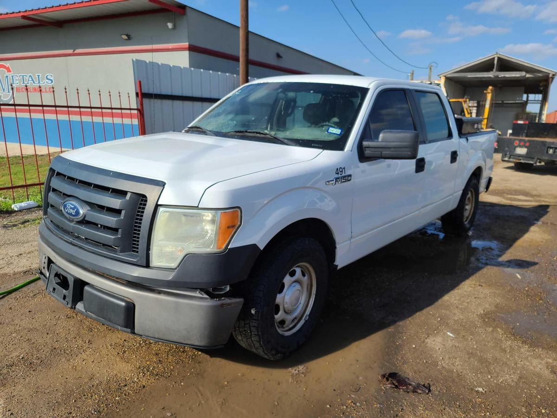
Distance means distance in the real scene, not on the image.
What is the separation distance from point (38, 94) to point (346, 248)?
54.0 feet

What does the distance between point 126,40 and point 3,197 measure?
326 inches

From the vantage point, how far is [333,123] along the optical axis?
3324 millimetres

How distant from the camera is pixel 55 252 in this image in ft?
8.81

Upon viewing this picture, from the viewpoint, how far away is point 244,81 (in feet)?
32.7

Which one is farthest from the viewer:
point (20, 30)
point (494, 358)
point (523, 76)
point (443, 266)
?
point (523, 76)

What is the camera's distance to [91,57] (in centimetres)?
1402

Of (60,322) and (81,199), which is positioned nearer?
(81,199)

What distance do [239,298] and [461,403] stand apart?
148 cm

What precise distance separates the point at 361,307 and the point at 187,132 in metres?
2.21

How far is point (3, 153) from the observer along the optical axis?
13953mm

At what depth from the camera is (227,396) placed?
250 cm

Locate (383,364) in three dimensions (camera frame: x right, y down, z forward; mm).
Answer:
(715, 1063, 2859)

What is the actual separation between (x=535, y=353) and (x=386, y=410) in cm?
142

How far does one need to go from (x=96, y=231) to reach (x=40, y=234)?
0.79 m

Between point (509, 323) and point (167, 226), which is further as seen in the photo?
point (509, 323)

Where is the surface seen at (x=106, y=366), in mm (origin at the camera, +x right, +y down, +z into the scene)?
(-1120, 1026, 2734)

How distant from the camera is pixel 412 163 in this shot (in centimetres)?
393

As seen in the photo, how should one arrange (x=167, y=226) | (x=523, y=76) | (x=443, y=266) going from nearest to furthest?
(x=167, y=226) → (x=443, y=266) → (x=523, y=76)

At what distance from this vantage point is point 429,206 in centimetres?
448

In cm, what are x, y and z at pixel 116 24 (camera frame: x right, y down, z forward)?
(-520, -592, 1343)

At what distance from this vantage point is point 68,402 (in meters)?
2.40

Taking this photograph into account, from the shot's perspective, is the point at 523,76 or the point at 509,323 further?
the point at 523,76
